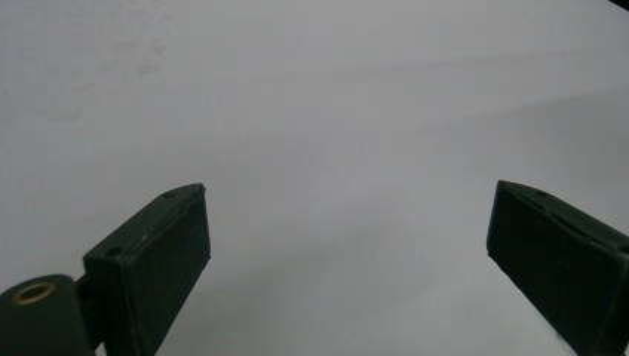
Determine whether pixel (435, 85) or pixel (561, 70) is closer to the camera. Answer in a sentence. In this photo, of pixel (435, 85) and pixel (561, 70), the one closer to the camera is pixel (435, 85).
I want to know how far pixel (112, 223) is from the camera. Use millimetres. Roughly is fine. Answer in a sentence. The depth of pixel (112, 223) is 137 millimetres.
Is the separation between pixel (549, 177) and the camera under 120 millimetres? Nope.
depth from camera for pixel (310, 48)
Use millimetres. Roughly is fine. Answer in a sentence. The distance from the camera to pixel (310, 48) is 253 millimetres.
How far is pixel (58, 94) from where the picture was taken (millimetres)? Roughly is fine. Answer in a sentence. Along the camera's viewing axis, pixel (58, 94) is 178 millimetres out.
Compute the depth of pixel (82, 120) in camera coordinates. Use millimetres. Roughly is fine. Answer in a sentence. The photo places pixel (82, 120) at a depth of 169 millimetres.
What's the spatial distance between pixel (549, 177) and pixel (82, 120) (millimetres)? Roughly is fine. Answer in a sentence. The distance of pixel (549, 177) from pixel (82, 120) is about 279 millimetres.
Straight-line distance, pixel (58, 94) to pixel (435, 85) (millimetres)? Roughly is fine. Answer in a sentence. Measured in 3D, the distance from pixel (58, 94) to pixel (435, 85) is 249 millimetres.
